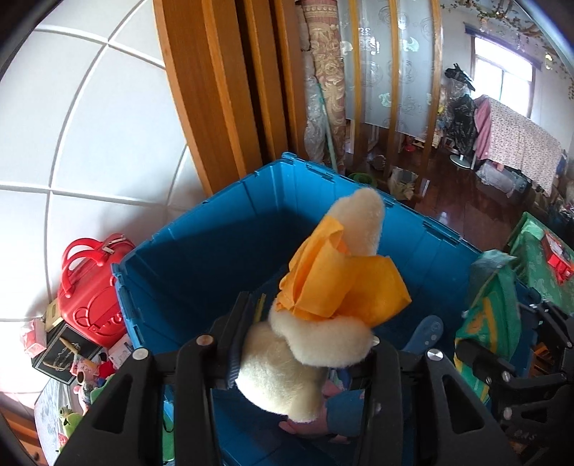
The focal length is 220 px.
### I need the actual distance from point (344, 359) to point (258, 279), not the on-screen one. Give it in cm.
~49.4 centimeters.

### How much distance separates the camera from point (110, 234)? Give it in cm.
~51.0 centimeters.

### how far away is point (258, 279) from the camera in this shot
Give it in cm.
~54.9 centimeters.

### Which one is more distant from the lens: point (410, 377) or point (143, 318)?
Point (143, 318).

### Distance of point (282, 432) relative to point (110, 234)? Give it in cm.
~66.8 centimeters.

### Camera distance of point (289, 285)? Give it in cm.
~7.9 centimeters.

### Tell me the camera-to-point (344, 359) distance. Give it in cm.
~6.6 centimeters.

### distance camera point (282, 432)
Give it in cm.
~26.4 centimeters.

